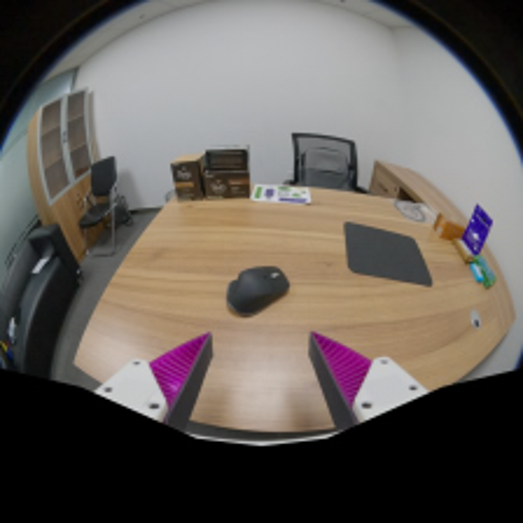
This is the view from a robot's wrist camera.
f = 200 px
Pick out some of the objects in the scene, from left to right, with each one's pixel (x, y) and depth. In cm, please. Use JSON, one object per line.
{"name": "black chair", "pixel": [103, 199], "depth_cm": 172.1}
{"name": "brown cardboard box", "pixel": [187, 171], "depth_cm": 57.3}
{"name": "brown cardboard box", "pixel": [218, 183], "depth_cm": 61.1}
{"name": "black computer mouse", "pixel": [253, 290], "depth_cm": 33.3}
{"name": "white printed paper", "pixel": [262, 192], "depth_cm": 69.2}
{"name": "black chair", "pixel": [330, 162], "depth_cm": 100.3}
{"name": "black mouse pad", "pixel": [370, 250], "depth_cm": 46.4}
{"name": "wooden cabinet", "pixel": [386, 183], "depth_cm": 115.5}

